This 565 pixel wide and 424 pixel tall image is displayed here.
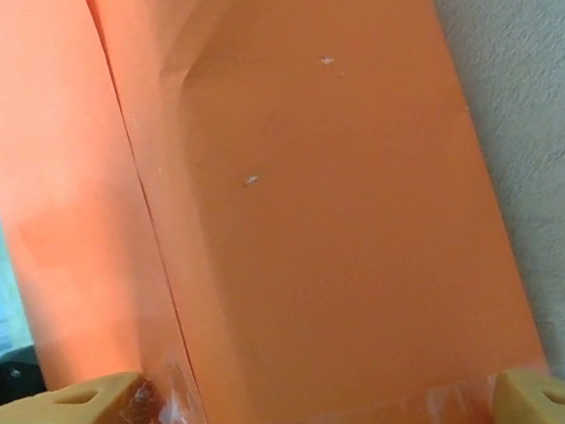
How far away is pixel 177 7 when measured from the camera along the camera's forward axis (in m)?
0.085

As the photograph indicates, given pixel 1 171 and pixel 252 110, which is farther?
pixel 1 171

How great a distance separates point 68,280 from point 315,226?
0.245 feet

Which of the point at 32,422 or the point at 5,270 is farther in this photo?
the point at 5,270

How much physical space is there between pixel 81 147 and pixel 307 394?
69 millimetres

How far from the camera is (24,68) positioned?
5.24 inches

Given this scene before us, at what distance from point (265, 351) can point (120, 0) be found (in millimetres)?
64

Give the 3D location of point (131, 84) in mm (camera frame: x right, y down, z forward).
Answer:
(-26, -22, 91)

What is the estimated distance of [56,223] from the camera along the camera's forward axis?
0.437 ft

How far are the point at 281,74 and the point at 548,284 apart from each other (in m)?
0.073

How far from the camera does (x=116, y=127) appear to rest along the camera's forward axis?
0.098 meters

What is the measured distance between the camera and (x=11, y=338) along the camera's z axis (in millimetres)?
653

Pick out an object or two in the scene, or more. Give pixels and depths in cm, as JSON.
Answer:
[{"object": "paper", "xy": [319, 196], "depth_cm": 8.9}]

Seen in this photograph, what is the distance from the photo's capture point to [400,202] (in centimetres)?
9.4

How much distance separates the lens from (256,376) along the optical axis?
0.081m

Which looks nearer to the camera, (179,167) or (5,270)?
(179,167)

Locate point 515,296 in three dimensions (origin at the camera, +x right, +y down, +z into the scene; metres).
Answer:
(0.046, 0.017, 0.101)

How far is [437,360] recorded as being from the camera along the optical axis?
0.091 m
